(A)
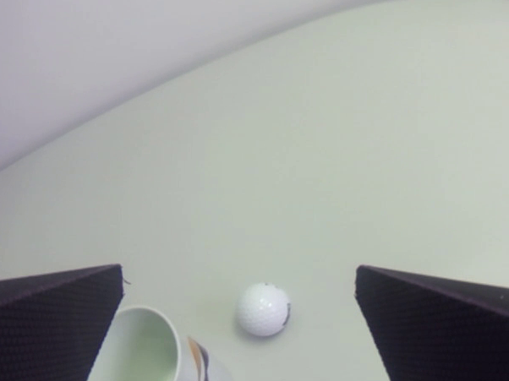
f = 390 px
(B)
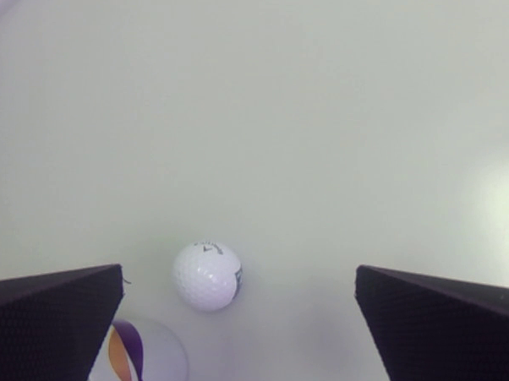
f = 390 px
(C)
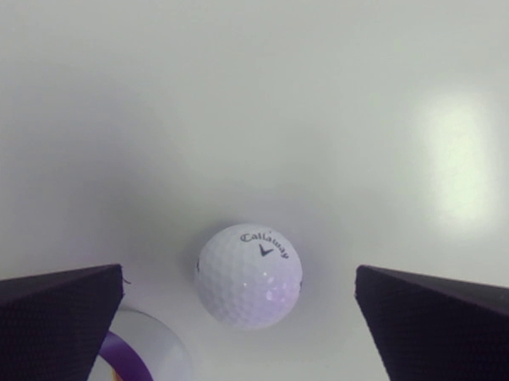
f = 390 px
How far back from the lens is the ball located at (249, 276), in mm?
Roughly 138 millimetres from the viewpoint.

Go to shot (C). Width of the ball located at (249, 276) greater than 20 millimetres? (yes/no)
Yes.

